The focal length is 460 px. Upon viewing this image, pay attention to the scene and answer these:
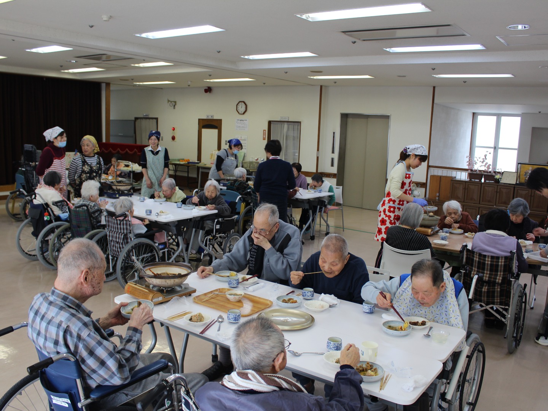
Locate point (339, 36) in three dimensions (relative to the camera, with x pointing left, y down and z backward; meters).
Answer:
(-0.79, -2.02, -5.46)

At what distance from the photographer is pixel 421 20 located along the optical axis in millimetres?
4473

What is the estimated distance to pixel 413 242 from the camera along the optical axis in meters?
3.90

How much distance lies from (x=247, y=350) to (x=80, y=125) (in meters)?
12.2

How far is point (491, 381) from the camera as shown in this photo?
3328mm

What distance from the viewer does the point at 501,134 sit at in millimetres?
13305

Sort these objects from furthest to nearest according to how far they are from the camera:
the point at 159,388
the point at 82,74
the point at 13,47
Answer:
the point at 82,74, the point at 13,47, the point at 159,388

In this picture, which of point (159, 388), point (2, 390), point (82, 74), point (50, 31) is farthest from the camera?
point (82, 74)

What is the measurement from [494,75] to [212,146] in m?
7.62

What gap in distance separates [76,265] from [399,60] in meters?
6.04

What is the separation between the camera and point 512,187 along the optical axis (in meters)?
8.65

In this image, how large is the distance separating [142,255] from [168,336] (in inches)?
82.7

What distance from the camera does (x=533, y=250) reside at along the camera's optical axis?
4375mm

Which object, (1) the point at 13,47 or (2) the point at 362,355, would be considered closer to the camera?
(2) the point at 362,355

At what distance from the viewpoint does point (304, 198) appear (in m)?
7.16

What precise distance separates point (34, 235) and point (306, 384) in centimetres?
419

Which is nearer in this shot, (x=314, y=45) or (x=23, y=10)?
(x=23, y=10)

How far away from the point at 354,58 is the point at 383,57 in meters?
0.45

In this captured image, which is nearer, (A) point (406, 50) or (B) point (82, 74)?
(A) point (406, 50)

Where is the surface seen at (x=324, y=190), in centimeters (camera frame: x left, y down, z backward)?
(-89, -27, -796)

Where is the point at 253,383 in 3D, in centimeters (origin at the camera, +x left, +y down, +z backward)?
(7, 58, -149)

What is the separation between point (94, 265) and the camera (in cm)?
206

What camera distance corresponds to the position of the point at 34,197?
556 cm
